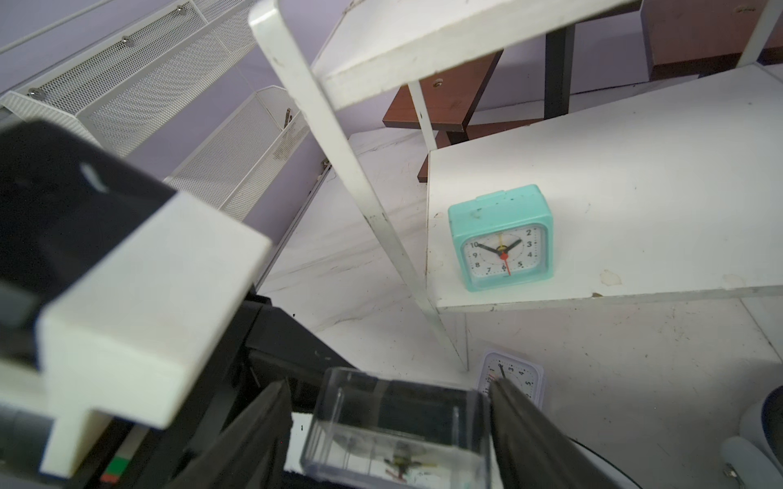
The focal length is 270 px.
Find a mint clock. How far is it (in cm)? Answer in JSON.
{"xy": [501, 225], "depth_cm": 16.7}
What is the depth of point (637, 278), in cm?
17.8
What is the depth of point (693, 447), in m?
0.235
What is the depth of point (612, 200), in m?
0.215
